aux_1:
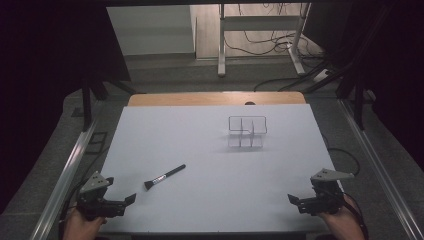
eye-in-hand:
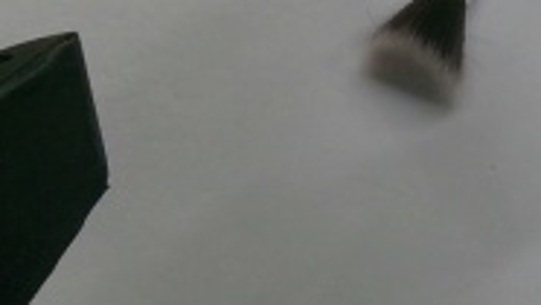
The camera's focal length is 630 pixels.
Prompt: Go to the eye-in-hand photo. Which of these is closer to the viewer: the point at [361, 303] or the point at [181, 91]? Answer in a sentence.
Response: The point at [361, 303] is in front.

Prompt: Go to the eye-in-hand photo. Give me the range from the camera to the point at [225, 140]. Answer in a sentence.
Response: I'd say 179 mm.

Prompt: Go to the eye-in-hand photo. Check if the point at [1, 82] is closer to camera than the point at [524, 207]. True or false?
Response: true

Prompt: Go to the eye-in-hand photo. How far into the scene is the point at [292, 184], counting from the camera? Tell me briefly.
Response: Close to 172 mm.

